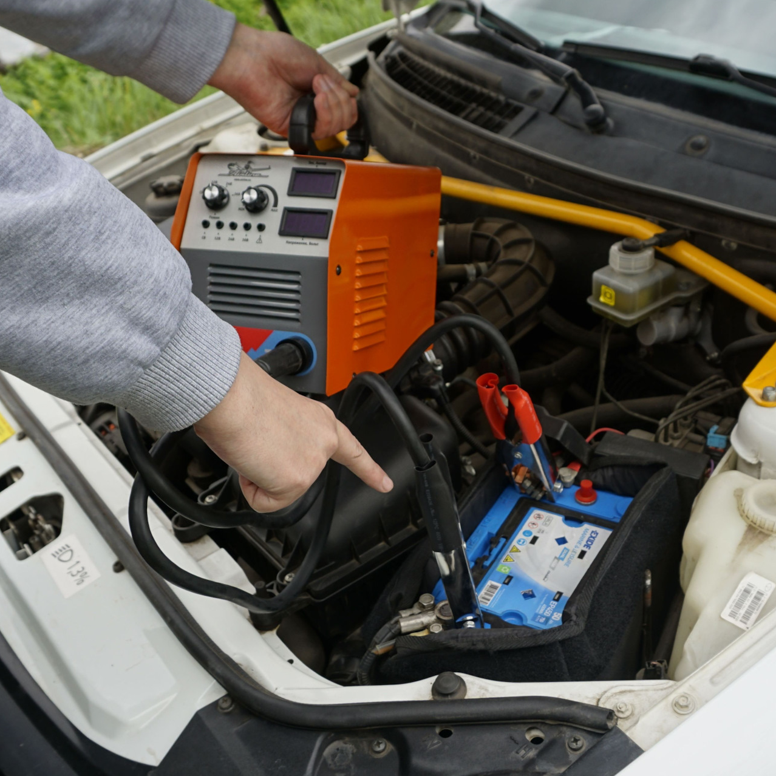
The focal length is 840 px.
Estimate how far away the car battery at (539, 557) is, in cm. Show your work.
Opposite edges: (575, 485), (499, 617)
Real span ~ 21.9 cm
Span in pixels = sqrt((575 - 499)**2 + (617 - 485)**2) = 152 px
Distance from the camera = focal length * real span / span in pixels = 840 * 21.9 / 152 = 121.0 cm
